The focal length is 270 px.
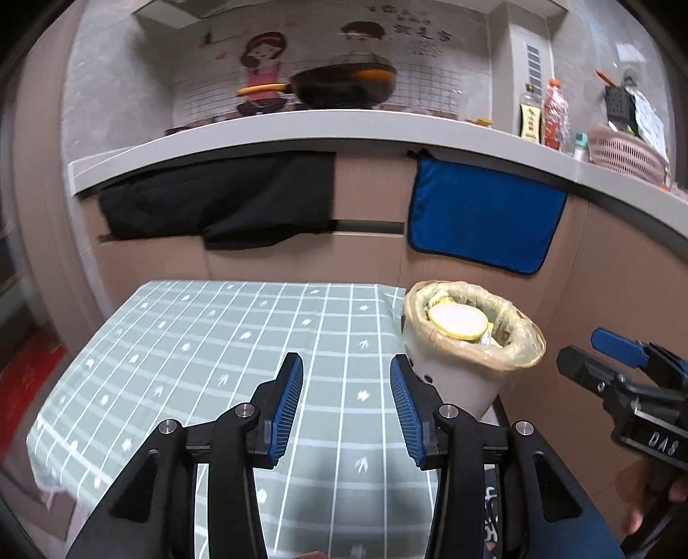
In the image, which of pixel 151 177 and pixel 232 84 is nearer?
pixel 151 177

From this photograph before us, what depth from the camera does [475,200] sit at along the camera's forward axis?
0.45 meters

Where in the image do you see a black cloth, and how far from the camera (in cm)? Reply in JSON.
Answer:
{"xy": [223, 202], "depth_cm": 46.9}

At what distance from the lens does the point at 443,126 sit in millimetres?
372

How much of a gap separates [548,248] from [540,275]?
0.07 metres

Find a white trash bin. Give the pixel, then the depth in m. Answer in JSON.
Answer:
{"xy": [456, 383], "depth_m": 0.374}

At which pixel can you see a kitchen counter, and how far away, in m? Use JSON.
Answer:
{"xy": [344, 129], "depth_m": 0.390}

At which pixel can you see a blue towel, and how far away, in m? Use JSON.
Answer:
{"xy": [486, 215], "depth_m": 0.463}

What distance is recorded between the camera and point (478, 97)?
0.75 m

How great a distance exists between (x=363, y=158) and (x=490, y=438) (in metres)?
0.47

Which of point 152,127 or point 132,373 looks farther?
point 152,127

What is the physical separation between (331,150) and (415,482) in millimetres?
513

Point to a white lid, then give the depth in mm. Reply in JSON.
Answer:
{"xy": [459, 320], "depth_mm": 411}

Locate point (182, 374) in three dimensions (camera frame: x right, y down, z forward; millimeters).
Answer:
(-236, 122, 319)

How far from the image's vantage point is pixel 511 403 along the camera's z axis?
0.66 meters

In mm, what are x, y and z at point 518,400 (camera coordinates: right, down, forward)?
(532, 338, 631)

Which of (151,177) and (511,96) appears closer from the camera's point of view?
(151,177)

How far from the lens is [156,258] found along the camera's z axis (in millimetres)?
561

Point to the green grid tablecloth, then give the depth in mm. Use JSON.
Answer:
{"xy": [206, 353], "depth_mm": 363}

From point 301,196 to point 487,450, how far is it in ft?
1.52

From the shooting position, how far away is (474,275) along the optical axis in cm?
54.0

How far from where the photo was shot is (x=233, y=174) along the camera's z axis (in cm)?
44.3

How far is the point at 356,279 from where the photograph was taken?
1.848 ft
